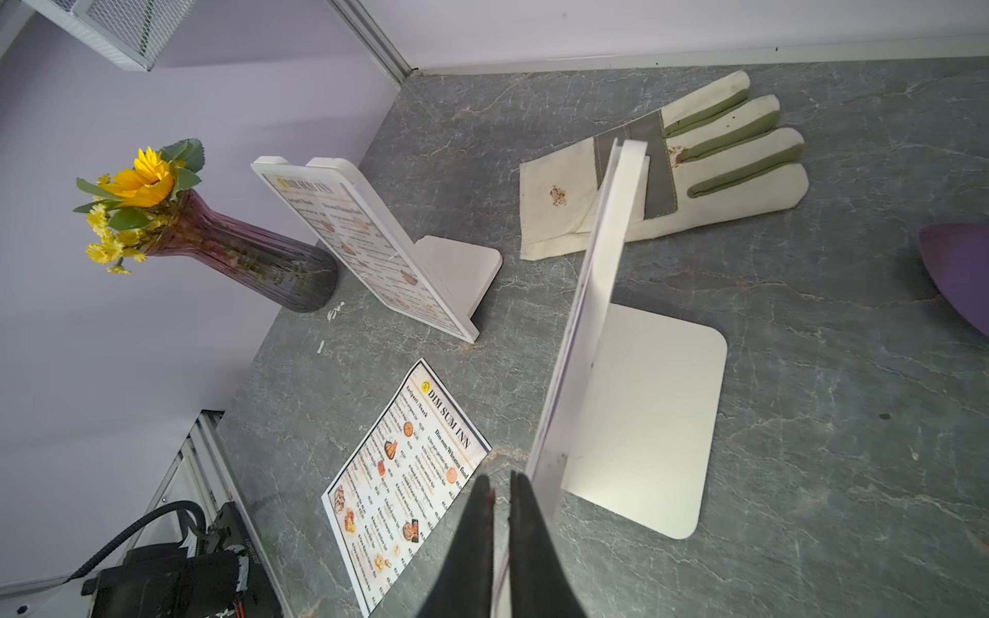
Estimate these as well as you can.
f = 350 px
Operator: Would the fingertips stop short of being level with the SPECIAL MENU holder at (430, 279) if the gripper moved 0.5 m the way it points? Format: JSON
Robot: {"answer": false}
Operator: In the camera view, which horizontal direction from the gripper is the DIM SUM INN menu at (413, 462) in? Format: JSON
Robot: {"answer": "left"}
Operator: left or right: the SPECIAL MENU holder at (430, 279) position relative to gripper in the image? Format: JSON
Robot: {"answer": "left"}
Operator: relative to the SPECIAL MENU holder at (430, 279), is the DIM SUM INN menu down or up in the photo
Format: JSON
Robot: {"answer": "down"}
